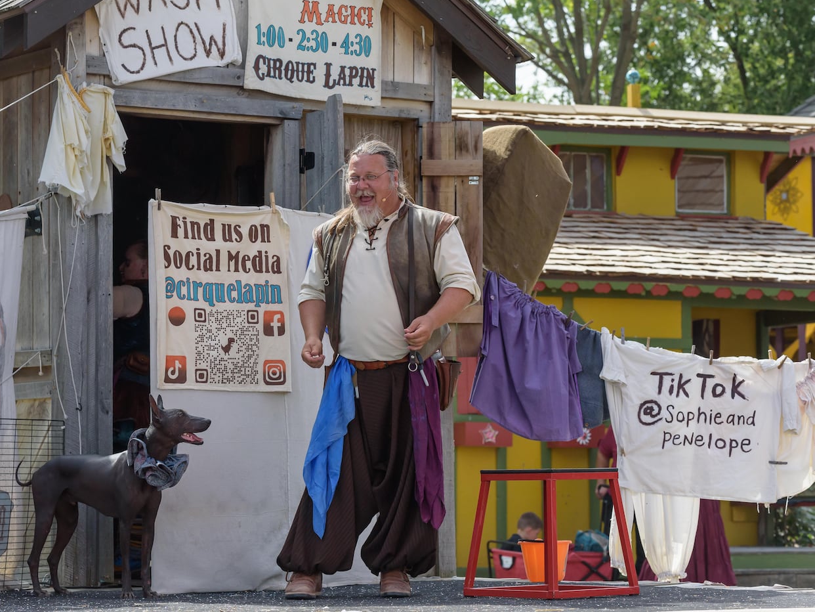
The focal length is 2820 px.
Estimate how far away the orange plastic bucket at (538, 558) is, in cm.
1741.6
